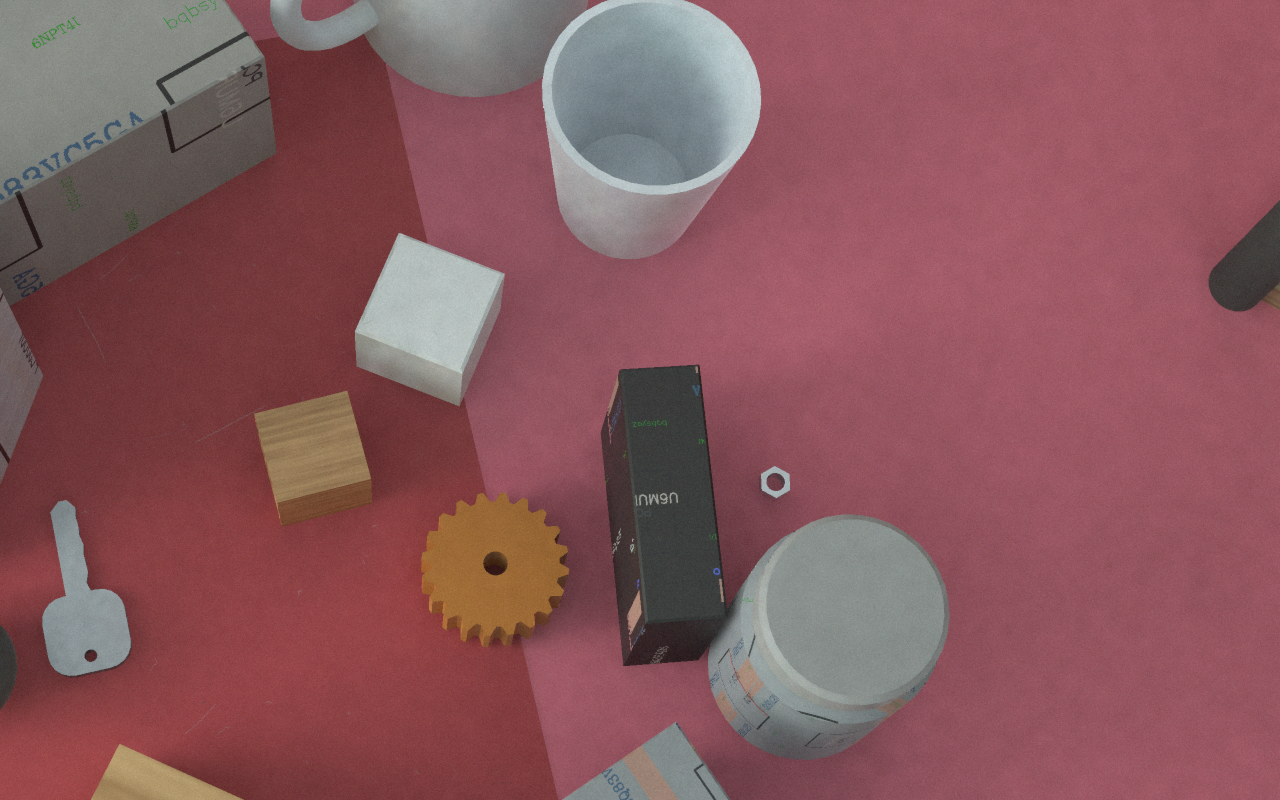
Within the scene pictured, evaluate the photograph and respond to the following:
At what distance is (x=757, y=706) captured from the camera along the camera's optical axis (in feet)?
2.170

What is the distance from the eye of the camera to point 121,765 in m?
0.645

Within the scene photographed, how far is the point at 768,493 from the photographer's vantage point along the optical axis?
2.399 ft

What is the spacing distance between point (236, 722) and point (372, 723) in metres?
0.043

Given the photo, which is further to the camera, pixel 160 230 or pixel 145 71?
pixel 160 230

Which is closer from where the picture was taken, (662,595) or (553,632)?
(662,595)

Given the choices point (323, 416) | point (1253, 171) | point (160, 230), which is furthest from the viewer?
point (1253, 171)

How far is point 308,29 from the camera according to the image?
72.3 centimetres

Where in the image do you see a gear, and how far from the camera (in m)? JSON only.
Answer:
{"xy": [505, 548], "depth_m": 0.702}

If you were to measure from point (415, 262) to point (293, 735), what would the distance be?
0.512 ft

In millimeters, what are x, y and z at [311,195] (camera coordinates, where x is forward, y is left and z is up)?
(751, 113, 70)

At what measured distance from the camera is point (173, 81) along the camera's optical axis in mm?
678

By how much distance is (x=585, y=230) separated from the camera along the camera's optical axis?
0.739 m

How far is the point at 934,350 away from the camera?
2.489 feet

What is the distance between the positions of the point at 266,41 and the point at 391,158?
0.062 metres

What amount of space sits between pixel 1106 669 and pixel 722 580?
0.155 meters

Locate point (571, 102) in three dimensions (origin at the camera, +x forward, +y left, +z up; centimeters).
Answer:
(72.5, 2.3, 9.8)

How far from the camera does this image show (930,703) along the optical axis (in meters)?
0.720

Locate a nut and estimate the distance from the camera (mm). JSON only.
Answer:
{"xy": [781, 477], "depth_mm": 735}
